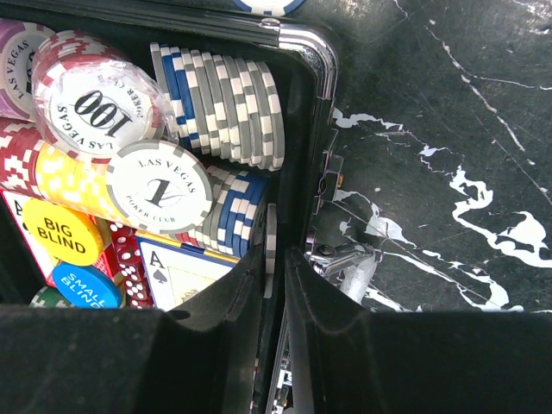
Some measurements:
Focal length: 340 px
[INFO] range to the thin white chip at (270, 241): 12.9 cm
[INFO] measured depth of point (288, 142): 11.7 cm
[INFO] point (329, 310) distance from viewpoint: 8.0 cm
